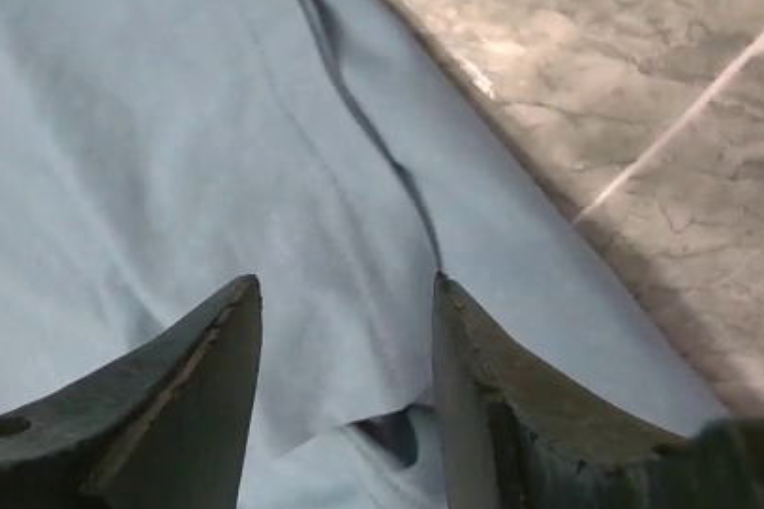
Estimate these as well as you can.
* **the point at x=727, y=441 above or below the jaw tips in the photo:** Below.
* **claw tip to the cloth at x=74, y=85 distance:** 152 millimeters.
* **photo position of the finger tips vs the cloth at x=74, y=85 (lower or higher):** Lower.
